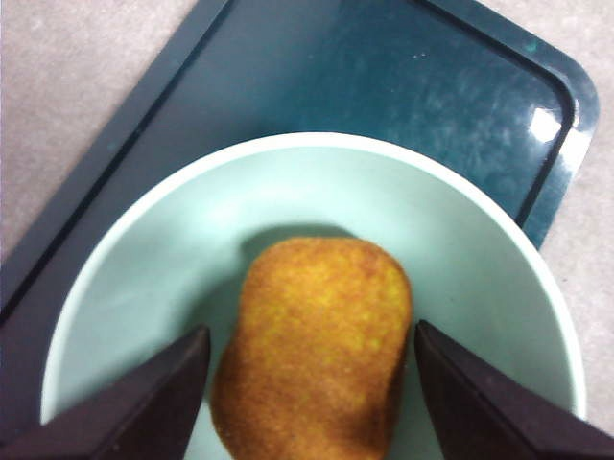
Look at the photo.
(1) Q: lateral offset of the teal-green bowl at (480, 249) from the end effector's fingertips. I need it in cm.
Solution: 4 cm to the right, roughly.
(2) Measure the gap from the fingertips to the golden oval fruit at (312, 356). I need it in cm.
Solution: The gap is 1 cm.
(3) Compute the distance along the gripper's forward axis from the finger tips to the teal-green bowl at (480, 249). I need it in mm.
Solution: About 6 mm along the axis.
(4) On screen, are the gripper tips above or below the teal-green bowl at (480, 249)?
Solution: The gripper tips appear below the teal-green bowl at (480, 249) in the image.
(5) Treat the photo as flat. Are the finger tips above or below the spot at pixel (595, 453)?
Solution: The finger tips appear above the spot at pixel (595, 453) in the photo.
